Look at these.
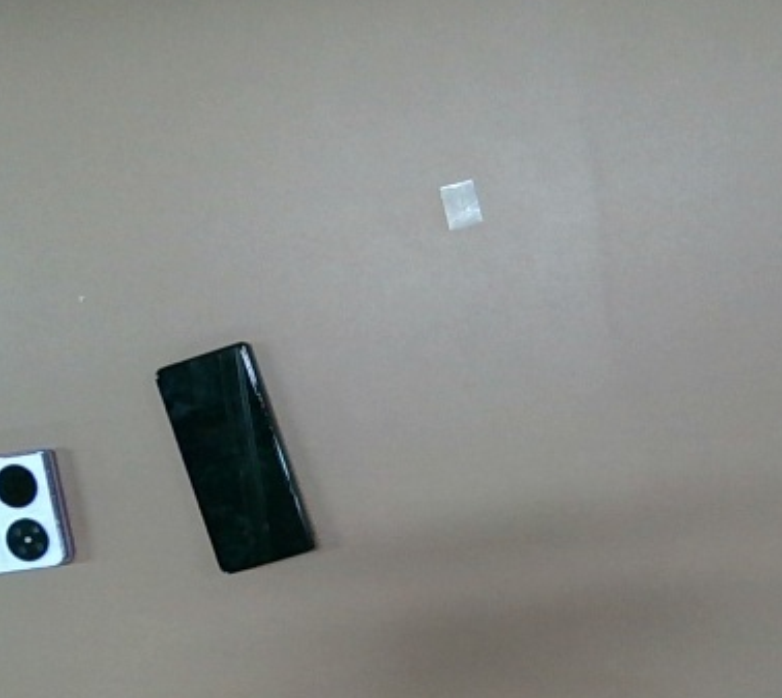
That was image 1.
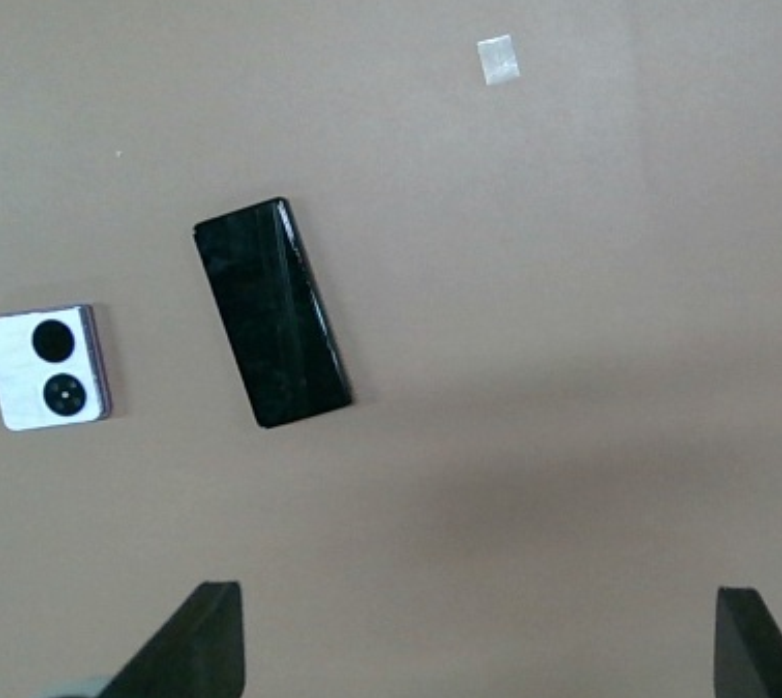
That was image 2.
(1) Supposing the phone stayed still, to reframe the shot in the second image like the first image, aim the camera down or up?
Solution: up
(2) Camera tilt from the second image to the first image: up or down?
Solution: up
